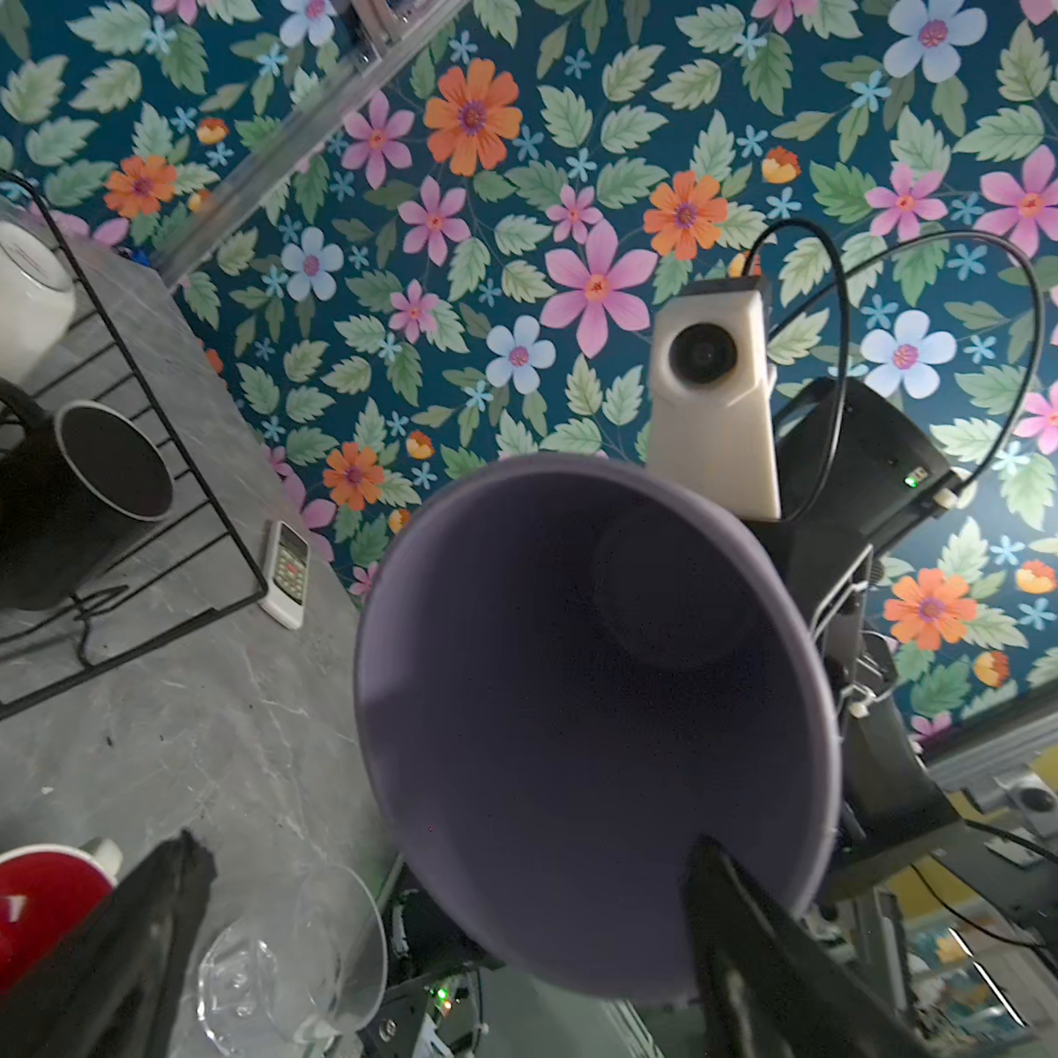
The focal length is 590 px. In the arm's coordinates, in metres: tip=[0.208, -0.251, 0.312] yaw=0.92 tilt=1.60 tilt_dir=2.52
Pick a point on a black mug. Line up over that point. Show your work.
Black mug: at (91, 495)
Spot straight below the gripper: left of the image
Gap right in the image ≈ -0.091 m (as if seen from straight overhead; perspective puts the point's pixel right of the landing spot)
Gap up in the image ≈ 0.232 m
Image right, in the arm's axes = (cos(yaw), sin(yaw)) = (cos(0.92), sin(0.92)) = (0.606, 0.796)
Image up, in the arm's axes = (-sin(yaw), cos(yaw)) = (-0.796, 0.606)
Move = gap right * image right + gap up * image up = -0.091 * (0.606, 0.796) + 0.232 * (-0.796, 0.606) = (-0.240, 0.068) m
Goal = tip + move = (0.208, -0.251) + (-0.240, 0.068) = (-0.032, -0.183) m
Length of the move = sqrt((-0.240)^2 + 0.068^2) = 0.249 m
Lined up before moving (within 0.02 m)? 0.249 >= 0.02, so no
